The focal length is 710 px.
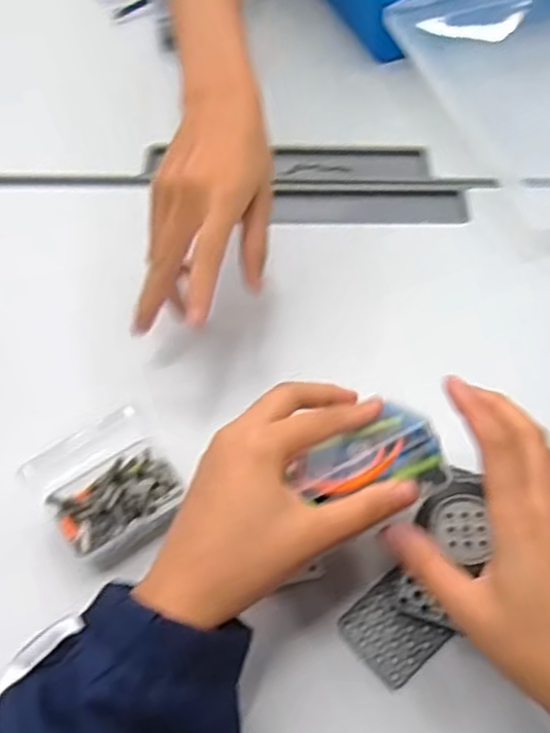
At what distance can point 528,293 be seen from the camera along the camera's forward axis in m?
0.536

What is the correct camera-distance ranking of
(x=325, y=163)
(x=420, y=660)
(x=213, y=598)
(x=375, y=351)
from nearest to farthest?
(x=213, y=598) → (x=420, y=660) → (x=375, y=351) → (x=325, y=163)

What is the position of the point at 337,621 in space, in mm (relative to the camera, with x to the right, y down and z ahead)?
(36, 149, 404)

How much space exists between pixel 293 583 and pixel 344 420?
110 millimetres

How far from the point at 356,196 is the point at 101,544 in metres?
0.362

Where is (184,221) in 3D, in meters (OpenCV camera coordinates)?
(-0.054, -0.088, 0.454)

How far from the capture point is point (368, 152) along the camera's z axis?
63.4 cm

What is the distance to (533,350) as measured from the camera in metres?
0.534

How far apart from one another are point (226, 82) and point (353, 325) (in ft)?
0.618

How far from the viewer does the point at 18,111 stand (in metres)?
0.706

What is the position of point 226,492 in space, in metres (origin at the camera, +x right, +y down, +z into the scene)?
(-0.023, 0.061, 0.340)

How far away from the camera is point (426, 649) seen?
0.386 metres

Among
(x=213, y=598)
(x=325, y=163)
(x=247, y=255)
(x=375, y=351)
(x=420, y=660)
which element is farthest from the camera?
(x=325, y=163)

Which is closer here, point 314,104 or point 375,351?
point 375,351

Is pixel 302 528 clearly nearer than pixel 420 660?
Yes

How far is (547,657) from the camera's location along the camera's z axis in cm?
30.4

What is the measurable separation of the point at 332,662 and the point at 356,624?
2.5 centimetres

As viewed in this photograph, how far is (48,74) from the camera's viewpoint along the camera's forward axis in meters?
0.726

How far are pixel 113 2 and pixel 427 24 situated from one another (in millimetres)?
326

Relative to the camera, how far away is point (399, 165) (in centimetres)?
62.1

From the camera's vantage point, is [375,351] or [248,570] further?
[375,351]

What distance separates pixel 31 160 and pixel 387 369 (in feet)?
1.281

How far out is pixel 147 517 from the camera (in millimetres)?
426
